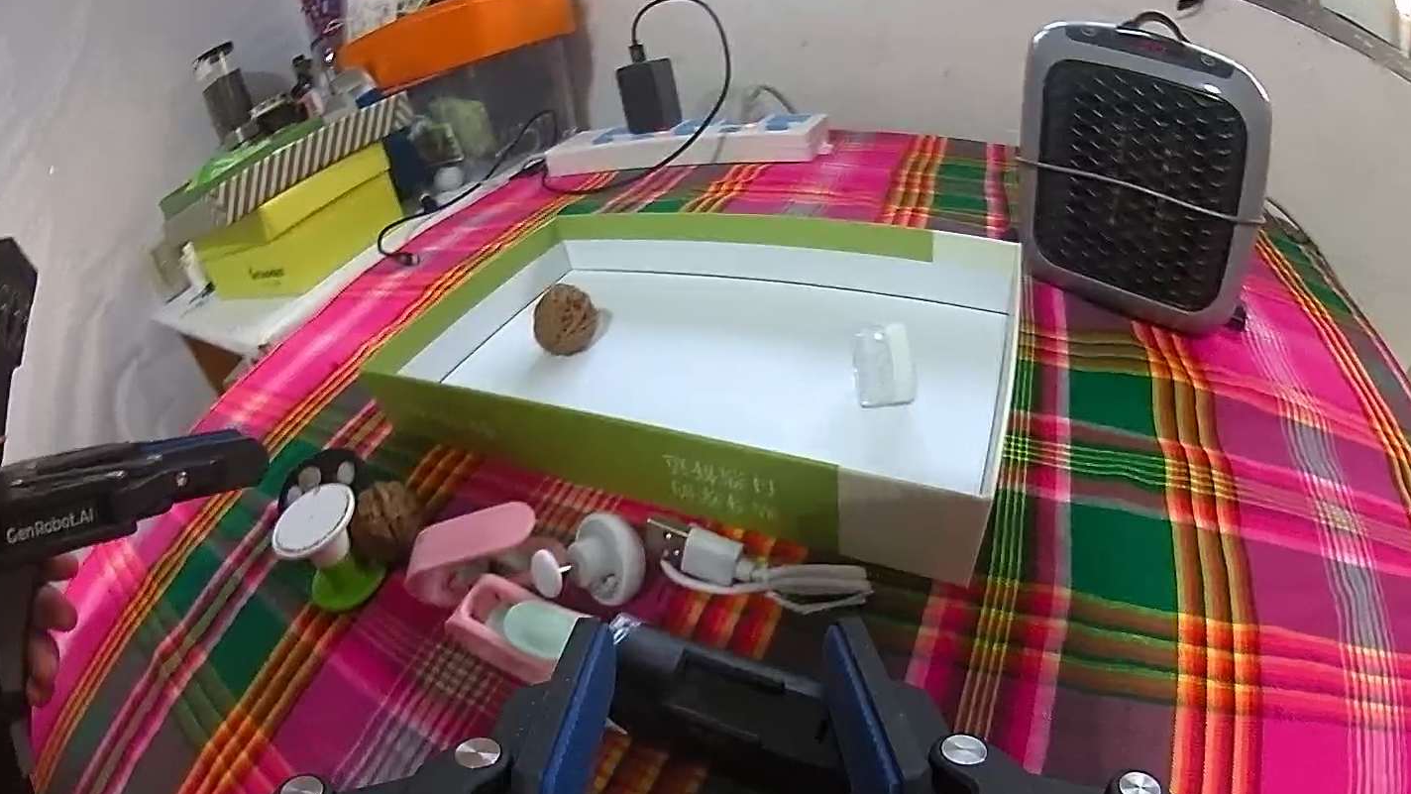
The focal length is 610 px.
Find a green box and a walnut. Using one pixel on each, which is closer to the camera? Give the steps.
Green box: pixel (617, 467), depth: about 18.2 cm
Walnut: pixel (570, 319), depth: about 25.0 cm
Compare the depths: 18.2 < 25.0
Closer to the camera: green box
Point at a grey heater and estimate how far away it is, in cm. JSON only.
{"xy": [1143, 164], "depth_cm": 17.7}
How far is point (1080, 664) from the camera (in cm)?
13.1
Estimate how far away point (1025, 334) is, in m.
0.229
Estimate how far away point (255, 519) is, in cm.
22.6
